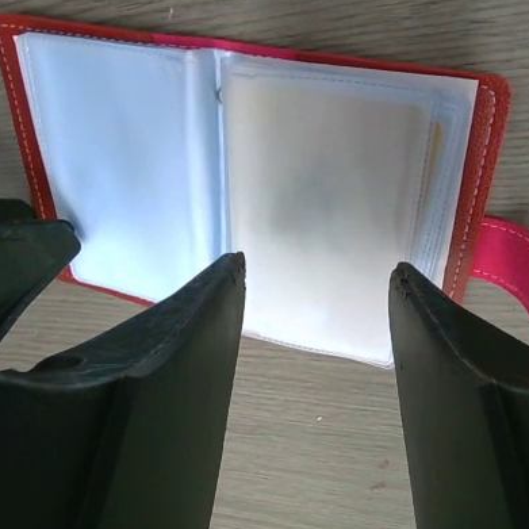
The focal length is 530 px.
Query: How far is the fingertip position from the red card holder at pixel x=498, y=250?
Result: 5.4 centimetres
